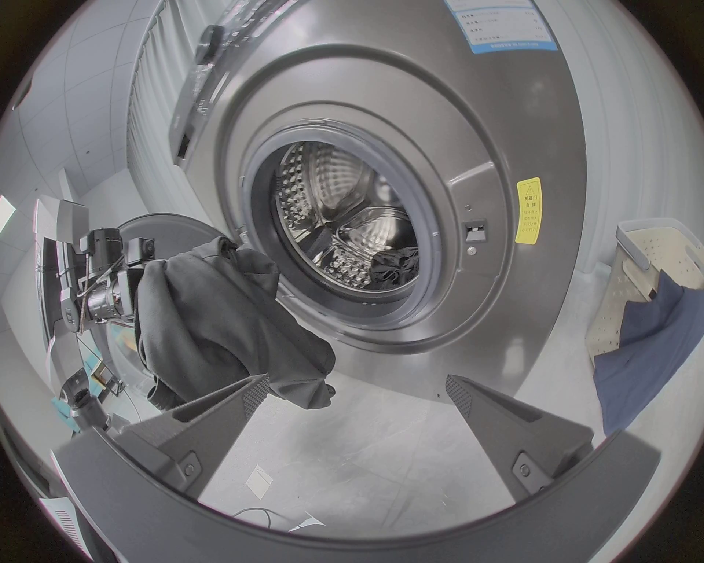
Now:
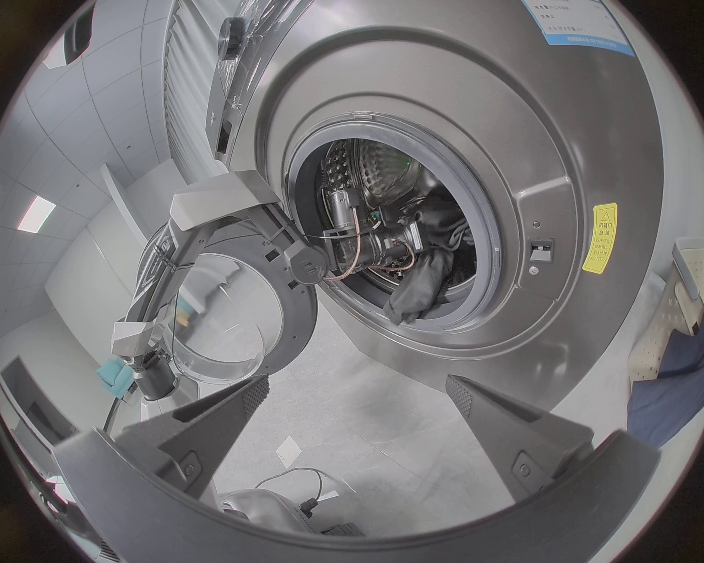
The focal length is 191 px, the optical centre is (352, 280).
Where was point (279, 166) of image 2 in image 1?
[237, 169]
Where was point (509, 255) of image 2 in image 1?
[448, 240]
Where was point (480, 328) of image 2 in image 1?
[432, 317]
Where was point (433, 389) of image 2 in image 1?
[396, 392]
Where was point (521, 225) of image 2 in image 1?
[455, 210]
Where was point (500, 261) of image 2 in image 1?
[440, 246]
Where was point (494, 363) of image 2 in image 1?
[451, 352]
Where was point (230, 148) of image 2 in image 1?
[190, 154]
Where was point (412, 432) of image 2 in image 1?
[382, 438]
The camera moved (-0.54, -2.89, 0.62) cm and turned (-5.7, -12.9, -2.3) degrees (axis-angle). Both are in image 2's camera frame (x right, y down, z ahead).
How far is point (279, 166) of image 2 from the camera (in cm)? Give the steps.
Same point in image 1: (237, 169)
Lens distortion: too large to triangulate
Estimated depth ≈ 24.9 cm
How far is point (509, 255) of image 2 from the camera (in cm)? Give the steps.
Same point in image 1: (448, 240)
Lens distortion: too large to triangulate
Estimated depth ≈ 13.3 cm
